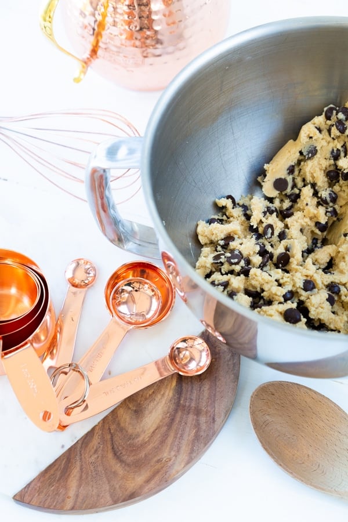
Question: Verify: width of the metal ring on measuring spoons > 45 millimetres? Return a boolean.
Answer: false

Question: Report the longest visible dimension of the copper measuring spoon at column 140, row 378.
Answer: 118 millimetres

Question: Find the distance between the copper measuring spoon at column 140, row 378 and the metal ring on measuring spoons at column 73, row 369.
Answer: 48 millimetres

